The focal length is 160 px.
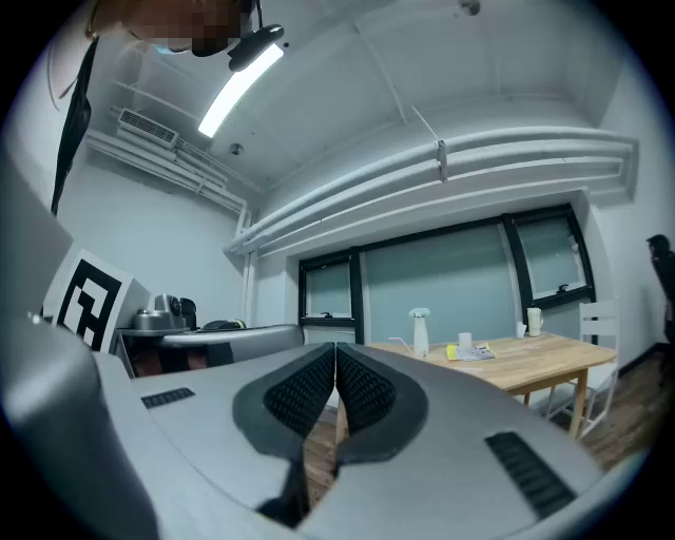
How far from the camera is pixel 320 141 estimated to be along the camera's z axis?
1.90 meters

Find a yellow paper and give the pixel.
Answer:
(479, 354)

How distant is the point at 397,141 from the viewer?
1.44 m

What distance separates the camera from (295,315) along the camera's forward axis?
2089 mm

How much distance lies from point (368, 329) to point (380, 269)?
0.68 m

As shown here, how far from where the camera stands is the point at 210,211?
2099mm

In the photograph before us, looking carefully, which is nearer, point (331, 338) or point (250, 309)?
point (331, 338)

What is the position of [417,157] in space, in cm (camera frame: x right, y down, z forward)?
(52.8, -73.6, 87.9)

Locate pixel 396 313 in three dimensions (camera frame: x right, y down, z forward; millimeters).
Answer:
(595, 479, 1551)

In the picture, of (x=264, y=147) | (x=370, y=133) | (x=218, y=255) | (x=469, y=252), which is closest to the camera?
(x=469, y=252)

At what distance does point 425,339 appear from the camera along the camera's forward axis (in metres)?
0.87

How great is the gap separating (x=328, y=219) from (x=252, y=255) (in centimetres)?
142.2

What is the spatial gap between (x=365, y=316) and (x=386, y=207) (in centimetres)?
117.0

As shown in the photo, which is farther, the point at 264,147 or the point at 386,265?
the point at 264,147

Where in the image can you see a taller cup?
[535,323]

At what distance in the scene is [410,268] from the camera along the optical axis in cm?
156.8

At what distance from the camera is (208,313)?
185.6 centimetres

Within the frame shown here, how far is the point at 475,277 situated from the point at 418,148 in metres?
1.21

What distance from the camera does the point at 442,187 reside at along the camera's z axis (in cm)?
113.8
